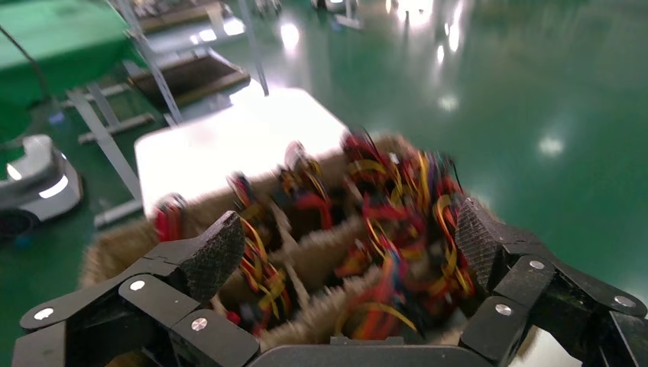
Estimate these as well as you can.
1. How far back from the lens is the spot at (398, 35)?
Measured from the camera, the spot at (398, 35) is 3.00 meters away.
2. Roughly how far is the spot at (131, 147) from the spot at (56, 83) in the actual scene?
Between the spot at (131, 147) and the spot at (56, 83), the distance is 1.07 meters.
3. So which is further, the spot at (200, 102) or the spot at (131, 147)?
In terms of distance to the camera, between the spot at (200, 102) and the spot at (131, 147) the larger belongs to the spot at (131, 147).
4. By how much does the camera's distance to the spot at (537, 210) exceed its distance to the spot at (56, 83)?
The camera's distance to the spot at (537, 210) is greater than its distance to the spot at (56, 83) by 0.29 meters.
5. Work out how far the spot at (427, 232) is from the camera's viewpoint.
The depth of the spot at (427, 232) is 0.34 meters.
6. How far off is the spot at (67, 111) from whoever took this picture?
The camera is separated from the spot at (67, 111) by 2.68 meters.
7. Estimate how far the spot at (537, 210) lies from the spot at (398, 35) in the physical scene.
Taking depth into account, the spot at (398, 35) and the spot at (537, 210) are 2.16 meters apart.
